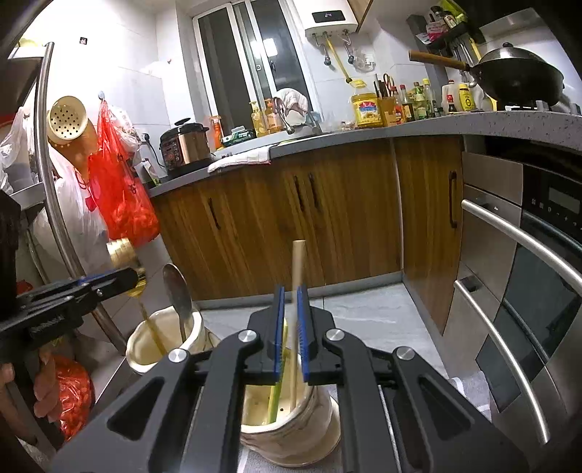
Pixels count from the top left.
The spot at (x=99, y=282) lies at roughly 12.6cm from the camera.
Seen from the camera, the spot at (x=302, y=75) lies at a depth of 132.1cm.
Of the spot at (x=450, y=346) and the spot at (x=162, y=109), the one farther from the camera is the spot at (x=162, y=109).
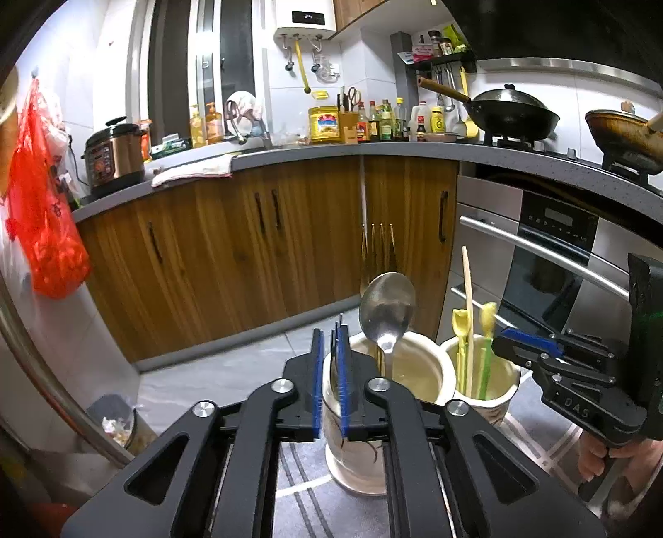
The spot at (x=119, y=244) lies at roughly 67.2cm from the camera.
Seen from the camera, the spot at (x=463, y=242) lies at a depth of 63.9cm.
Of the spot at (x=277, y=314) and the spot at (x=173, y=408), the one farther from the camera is the spot at (x=277, y=314).
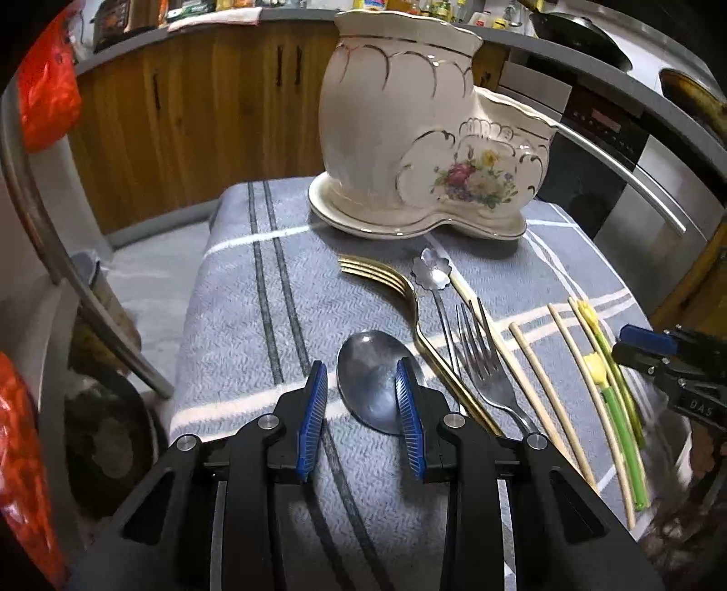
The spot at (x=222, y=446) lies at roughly 6.8cm from the camera.
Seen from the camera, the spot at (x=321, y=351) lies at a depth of 13.9cm.
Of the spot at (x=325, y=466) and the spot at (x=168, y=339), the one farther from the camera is the spot at (x=168, y=339).
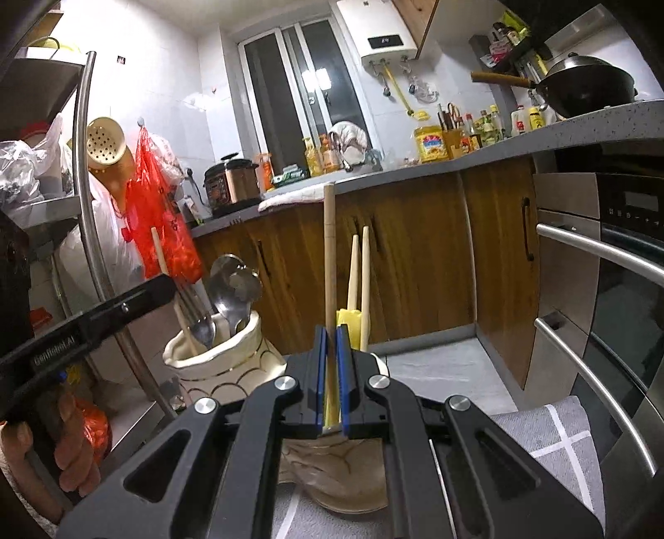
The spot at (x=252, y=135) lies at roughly 154.7cm from the camera.
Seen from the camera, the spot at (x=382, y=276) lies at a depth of 100.5cm.
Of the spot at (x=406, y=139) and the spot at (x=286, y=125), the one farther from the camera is the spot at (x=286, y=125).
